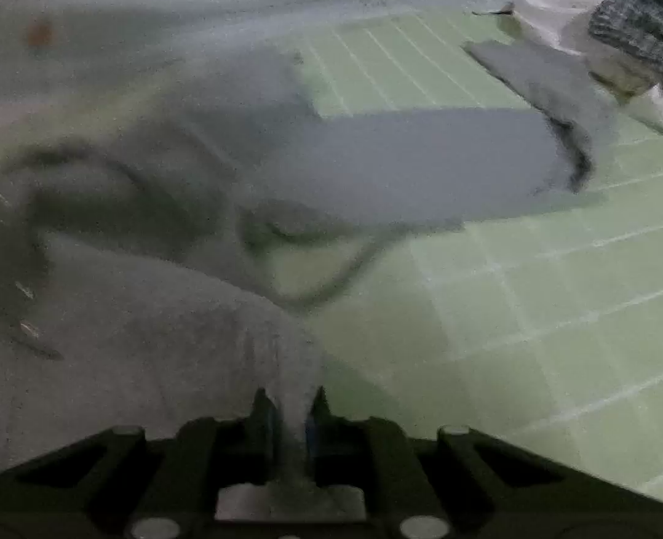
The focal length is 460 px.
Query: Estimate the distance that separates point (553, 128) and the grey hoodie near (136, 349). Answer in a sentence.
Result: The straight-line distance between point (553, 128) and the grey hoodie near (136, 349) is 0.299 m.
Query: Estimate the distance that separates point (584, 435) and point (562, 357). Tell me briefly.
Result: The straight-line distance between point (584, 435) and point (562, 357) is 0.036 m.
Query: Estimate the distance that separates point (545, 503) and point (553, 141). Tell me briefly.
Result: The straight-line distance between point (545, 503) and point (553, 141) is 0.282 m.
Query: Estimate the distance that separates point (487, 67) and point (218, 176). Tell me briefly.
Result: The straight-line distance between point (487, 67) and point (218, 176) is 0.267 m.
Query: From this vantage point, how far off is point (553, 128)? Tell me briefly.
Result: In camera coordinates, point (553, 128) has a depth of 0.294 m.
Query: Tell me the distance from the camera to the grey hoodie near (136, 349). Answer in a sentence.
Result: The estimated depth of the grey hoodie near (136, 349) from the camera is 0.164 m.
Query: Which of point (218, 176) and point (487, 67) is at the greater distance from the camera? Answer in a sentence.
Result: Comparing how far point (218, 176) and point (487, 67) are from the camera, the farther is point (487, 67).
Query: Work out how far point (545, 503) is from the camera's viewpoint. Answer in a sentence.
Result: Seen from the camera, point (545, 503) lies at a depth of 0.059 m.
